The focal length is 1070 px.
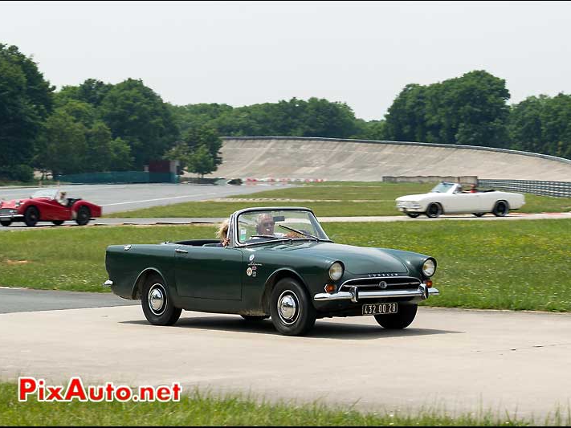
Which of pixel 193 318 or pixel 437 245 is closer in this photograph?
pixel 193 318

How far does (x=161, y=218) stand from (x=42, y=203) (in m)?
8.54

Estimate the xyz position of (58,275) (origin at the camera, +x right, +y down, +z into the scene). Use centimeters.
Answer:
(-458, 125, 2152)

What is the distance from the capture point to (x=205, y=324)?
13982mm

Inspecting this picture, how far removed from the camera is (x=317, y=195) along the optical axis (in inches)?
3053

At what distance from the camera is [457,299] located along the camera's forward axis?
54.3ft

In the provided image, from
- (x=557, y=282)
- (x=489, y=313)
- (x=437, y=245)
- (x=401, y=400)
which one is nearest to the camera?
(x=401, y=400)

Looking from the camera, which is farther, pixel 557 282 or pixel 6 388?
pixel 557 282

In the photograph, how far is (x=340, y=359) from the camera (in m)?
10.2

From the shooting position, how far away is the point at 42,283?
785 inches

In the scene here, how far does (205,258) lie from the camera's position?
43.6ft

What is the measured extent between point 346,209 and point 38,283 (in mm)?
33464

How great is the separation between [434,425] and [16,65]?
4329mm

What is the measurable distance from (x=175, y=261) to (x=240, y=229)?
0.95 metres

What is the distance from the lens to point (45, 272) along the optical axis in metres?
22.1

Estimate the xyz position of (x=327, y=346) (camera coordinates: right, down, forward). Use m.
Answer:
(0.44, 1.39, 11.19)

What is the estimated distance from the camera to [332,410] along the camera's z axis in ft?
24.2

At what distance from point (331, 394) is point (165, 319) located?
577 centimetres

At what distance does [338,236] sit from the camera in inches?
1129

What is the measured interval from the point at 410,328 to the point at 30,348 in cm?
468

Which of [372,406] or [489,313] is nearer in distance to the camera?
[372,406]

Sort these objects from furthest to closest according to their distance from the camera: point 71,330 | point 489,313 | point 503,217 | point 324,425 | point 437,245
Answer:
1. point 503,217
2. point 437,245
3. point 489,313
4. point 71,330
5. point 324,425

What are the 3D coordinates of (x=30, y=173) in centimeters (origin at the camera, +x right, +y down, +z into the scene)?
(-254, -40, 1065)
